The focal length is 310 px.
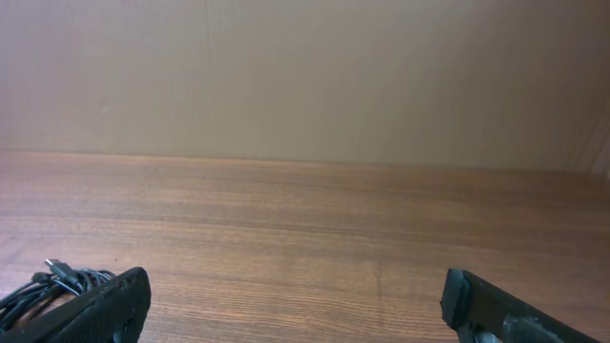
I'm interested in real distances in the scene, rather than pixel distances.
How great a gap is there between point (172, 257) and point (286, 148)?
0.32 meters

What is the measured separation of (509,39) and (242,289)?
0.56m

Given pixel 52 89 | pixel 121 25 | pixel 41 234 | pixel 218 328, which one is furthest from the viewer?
pixel 52 89

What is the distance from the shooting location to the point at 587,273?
0.35m

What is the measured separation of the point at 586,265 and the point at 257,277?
1.273 ft

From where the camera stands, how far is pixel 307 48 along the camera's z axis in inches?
21.26

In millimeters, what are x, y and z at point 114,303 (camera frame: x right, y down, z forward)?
(-47, 33, 76)

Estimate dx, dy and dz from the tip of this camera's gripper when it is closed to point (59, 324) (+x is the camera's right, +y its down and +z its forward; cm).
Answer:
(-4.8, -0.5, -3.5)

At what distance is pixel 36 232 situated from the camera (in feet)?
1.37

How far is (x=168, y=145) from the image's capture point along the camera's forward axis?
2.125 feet

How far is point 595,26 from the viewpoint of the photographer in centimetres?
48.7

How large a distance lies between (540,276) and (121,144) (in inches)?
29.43

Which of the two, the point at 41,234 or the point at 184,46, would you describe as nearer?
the point at 41,234

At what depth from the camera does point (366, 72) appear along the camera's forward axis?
54.9 cm

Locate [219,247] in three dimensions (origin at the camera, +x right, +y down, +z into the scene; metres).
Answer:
(-0.105, 0.098, 0.392)

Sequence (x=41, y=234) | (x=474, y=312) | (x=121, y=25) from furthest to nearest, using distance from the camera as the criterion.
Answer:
(x=121, y=25) → (x=41, y=234) → (x=474, y=312)

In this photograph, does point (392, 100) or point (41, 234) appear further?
point (392, 100)

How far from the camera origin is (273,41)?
540 mm

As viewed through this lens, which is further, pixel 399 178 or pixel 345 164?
pixel 345 164

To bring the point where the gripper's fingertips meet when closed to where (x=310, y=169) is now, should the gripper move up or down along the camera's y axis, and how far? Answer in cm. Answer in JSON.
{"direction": "up", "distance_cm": 3.8}

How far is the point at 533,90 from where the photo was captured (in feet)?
1.76

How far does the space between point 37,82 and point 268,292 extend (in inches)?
25.56

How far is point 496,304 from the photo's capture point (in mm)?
73

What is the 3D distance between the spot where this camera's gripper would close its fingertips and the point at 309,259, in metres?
0.29

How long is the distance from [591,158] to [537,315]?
71.3cm

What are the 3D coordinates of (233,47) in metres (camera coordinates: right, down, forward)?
(-0.122, -0.220, 0.550)

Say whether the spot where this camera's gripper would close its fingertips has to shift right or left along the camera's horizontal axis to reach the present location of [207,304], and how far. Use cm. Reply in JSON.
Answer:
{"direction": "left", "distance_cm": 9.6}
